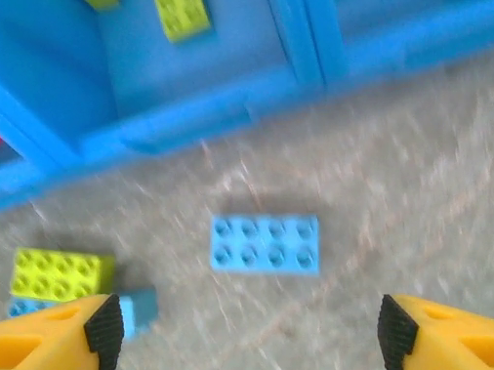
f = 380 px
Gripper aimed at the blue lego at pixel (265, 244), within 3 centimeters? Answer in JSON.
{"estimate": false}

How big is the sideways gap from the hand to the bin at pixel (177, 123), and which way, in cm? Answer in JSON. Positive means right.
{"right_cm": -3.9}

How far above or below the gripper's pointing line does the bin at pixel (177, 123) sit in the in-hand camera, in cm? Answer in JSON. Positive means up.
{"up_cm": 0.4}

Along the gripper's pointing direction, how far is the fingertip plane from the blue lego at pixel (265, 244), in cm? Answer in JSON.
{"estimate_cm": 11.3}

